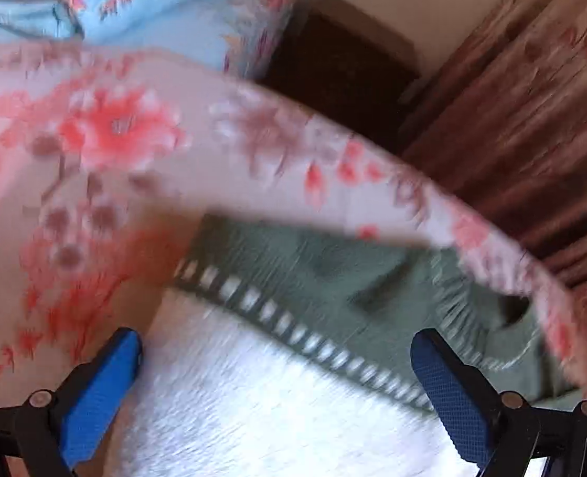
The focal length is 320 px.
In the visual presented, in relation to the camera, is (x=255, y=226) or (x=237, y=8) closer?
(x=255, y=226)

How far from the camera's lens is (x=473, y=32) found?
1002 millimetres

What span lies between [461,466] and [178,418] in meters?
0.156

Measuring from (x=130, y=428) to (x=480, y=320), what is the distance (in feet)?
0.745

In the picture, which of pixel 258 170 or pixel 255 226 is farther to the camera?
pixel 258 170

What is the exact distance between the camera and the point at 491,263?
0.262m

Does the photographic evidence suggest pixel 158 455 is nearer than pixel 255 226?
Yes

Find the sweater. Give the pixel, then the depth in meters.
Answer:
(279, 420), 0.106 meters

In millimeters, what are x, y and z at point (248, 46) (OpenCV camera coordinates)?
(-110, -489, 711)

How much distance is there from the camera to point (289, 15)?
3.381ft

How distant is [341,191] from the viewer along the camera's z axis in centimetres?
21.1

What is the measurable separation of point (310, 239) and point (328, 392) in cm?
7.5

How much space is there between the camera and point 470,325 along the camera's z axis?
7.76 inches

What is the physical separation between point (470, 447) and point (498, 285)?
0.778ft

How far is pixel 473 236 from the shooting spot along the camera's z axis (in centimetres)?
26.5

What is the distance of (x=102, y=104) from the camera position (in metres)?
0.159

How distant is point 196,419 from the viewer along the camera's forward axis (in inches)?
3.68

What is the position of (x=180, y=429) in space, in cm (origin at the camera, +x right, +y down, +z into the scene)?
(-3.7, 6.4, 8.9)
